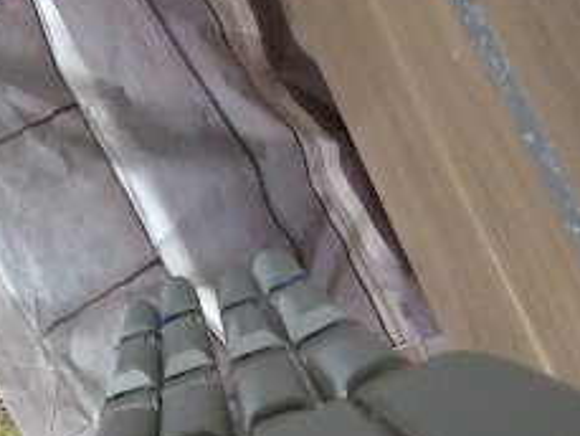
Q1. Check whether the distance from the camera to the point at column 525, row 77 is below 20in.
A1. Yes

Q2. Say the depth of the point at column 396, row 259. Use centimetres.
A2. 57.9cm

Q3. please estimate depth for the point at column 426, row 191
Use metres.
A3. 0.464m

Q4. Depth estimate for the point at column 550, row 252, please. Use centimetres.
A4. 33.6cm

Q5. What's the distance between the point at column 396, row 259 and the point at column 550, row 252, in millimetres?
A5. 246mm

